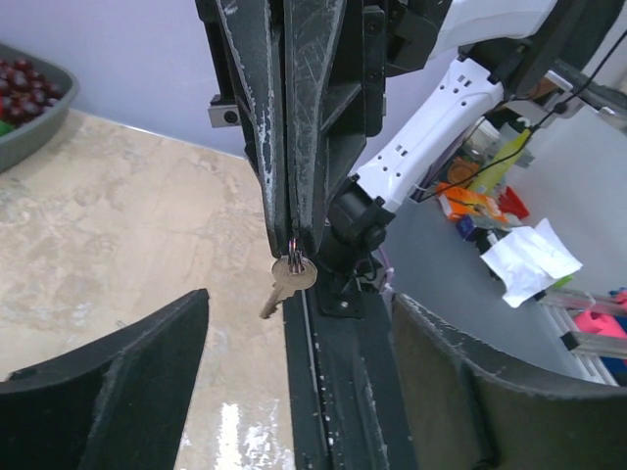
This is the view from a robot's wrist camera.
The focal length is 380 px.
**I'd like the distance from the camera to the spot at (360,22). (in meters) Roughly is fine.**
Estimated at 0.14 meters.

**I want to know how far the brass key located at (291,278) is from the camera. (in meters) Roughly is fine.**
Its depth is about 0.12 meters.

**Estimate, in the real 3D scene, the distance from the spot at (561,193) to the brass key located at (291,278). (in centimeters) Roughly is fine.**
Around 301 centimeters.

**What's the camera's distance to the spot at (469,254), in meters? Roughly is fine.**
0.80 meters from the camera.

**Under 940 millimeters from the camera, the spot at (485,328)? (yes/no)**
yes

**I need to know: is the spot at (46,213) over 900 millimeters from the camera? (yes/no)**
no

